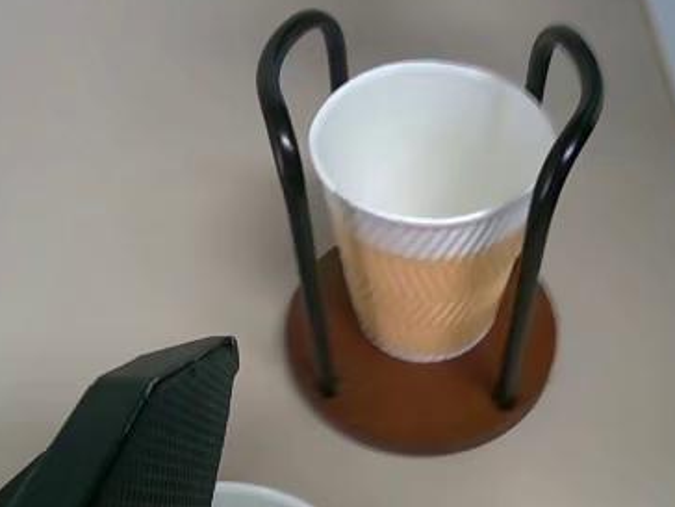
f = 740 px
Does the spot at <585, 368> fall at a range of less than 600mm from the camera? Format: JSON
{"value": true}
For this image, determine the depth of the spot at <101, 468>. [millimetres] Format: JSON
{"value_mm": 65}
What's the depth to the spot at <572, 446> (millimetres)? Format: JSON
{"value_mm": 253}
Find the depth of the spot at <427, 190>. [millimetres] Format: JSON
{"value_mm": 274}
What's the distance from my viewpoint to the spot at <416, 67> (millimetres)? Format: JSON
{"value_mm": 246}
